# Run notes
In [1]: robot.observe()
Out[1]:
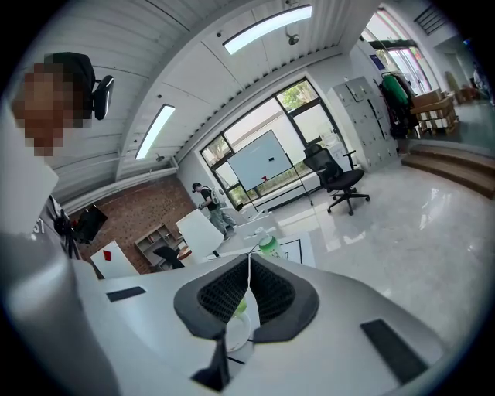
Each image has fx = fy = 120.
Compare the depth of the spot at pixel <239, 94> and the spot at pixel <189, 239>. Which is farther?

spot at pixel <239, 94>

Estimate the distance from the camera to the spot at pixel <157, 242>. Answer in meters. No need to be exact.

2.2

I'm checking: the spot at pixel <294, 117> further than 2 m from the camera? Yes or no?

yes

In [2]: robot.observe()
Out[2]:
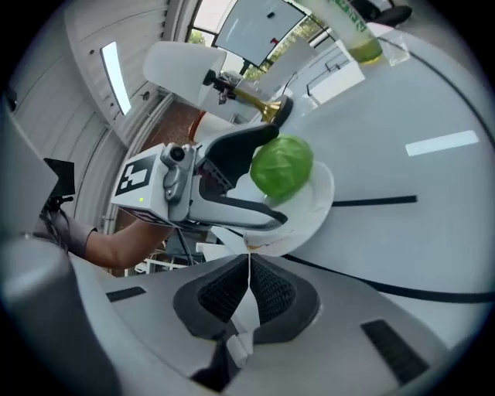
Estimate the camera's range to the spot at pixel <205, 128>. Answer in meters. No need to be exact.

0.4

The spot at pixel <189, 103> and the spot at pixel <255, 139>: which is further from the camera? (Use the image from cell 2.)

spot at pixel <189, 103>

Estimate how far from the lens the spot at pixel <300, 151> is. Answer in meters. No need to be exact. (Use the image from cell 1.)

2.7

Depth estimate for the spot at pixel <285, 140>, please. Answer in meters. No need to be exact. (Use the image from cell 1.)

2.7

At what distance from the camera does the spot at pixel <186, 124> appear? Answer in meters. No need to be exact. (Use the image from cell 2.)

2.7

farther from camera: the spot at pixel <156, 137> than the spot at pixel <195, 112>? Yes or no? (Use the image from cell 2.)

no

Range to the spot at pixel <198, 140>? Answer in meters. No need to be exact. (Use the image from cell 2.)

0.4

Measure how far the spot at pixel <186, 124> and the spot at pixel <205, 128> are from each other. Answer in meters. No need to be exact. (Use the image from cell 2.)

3.3

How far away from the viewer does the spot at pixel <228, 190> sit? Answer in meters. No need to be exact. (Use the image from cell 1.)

3.6

